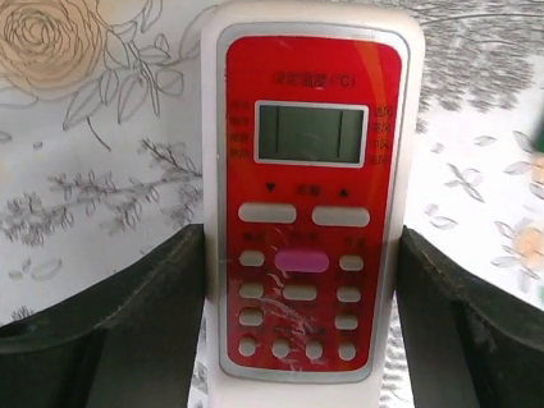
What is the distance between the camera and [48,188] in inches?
6.78

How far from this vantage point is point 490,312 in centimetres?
8.2

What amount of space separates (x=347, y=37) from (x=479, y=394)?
81mm

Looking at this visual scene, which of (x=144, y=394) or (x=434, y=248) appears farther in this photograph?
(x=434, y=248)

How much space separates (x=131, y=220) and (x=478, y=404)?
13.4cm

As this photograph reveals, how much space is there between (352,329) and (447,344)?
51 millimetres

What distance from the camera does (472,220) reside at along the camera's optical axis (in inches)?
7.76

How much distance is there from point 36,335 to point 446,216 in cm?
15.9

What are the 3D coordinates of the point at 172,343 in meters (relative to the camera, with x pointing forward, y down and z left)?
(0.110, 0.030, 0.021)

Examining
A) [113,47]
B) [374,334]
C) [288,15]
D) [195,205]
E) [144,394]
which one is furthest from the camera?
[195,205]

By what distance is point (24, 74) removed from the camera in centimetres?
16.0

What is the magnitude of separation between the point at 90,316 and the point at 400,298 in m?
0.08

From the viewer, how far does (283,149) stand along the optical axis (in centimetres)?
12.4

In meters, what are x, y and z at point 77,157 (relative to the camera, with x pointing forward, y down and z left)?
(0.170, -0.015, 0.064)

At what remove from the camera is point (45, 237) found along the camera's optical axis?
17.7 centimetres

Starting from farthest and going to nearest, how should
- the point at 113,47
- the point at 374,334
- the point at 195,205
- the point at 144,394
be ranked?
the point at 195,205, the point at 113,47, the point at 374,334, the point at 144,394

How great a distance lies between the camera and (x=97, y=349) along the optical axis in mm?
73

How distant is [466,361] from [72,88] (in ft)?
0.46

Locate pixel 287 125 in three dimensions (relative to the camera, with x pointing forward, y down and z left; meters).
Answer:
(0.123, -0.019, -0.004)

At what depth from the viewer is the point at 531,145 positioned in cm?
19.0

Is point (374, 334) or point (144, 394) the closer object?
point (144, 394)

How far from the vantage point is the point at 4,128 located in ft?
0.54

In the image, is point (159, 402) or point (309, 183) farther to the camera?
point (309, 183)
